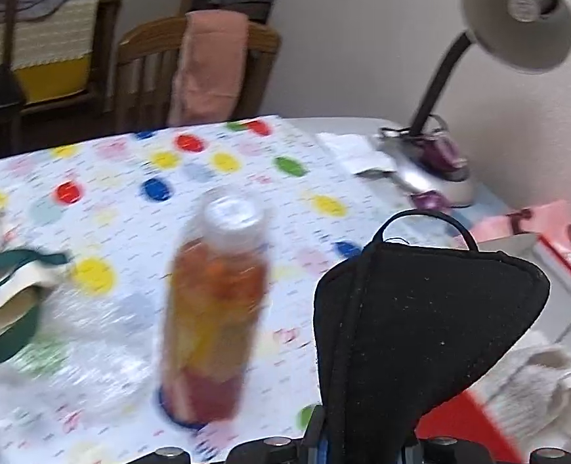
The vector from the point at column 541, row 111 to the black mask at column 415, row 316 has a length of 30.0 inches.
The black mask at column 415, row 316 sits 4.6 inches from the camera.
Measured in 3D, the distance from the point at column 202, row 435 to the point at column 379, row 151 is 20.9 inches.
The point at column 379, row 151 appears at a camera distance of 29.3 inches.
